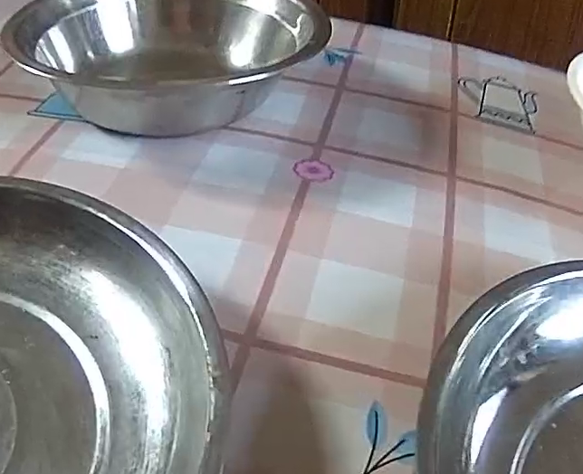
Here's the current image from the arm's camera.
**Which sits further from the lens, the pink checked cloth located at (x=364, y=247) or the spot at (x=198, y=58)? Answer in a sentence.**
For the spot at (x=198, y=58) versus the pink checked cloth located at (x=364, y=247), the deeper object is the spot at (x=198, y=58).

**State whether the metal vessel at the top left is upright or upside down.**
Upright

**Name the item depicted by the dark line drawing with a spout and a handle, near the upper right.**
It is a teapot or kettle printed on the table covering.

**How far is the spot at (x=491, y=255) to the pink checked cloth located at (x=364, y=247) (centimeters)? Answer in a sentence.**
distance from the spot at (x=491, y=255) to the pink checked cloth located at (x=364, y=247) is roughly 5.7 cm

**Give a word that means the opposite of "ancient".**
A word that means the opposite of "ancient" is "modern".

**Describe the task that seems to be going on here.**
Metal dishes seem to be being handled or arranged on a table, though the exact task isn't clear.

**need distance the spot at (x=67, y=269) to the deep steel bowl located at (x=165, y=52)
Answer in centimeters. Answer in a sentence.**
Measured point to point, the spot at (x=67, y=269) and the deep steel bowl located at (x=165, y=52) are 18.5 cm apart.

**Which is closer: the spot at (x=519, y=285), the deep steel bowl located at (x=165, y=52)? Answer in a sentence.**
For the spot at (x=519, y=285) versus the deep steel bowl located at (x=165, y=52), closer to the camera is the spot at (x=519, y=285).

